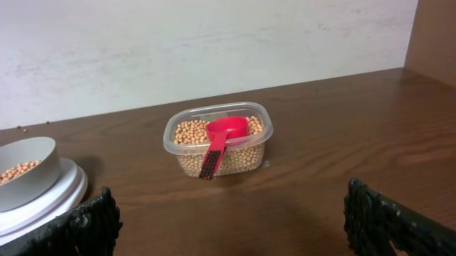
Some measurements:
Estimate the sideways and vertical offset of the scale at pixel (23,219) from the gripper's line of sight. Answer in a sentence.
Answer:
The move is 250 millimetres left and 150 millimetres down.
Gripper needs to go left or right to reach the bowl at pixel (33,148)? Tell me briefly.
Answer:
Left!
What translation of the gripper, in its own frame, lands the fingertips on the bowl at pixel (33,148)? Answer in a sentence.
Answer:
Using the gripper's own axes, the move from the fingertips to the bowl at pixel (33,148) is 301 millimetres left, 108 millimetres down and 236 millimetres forward.
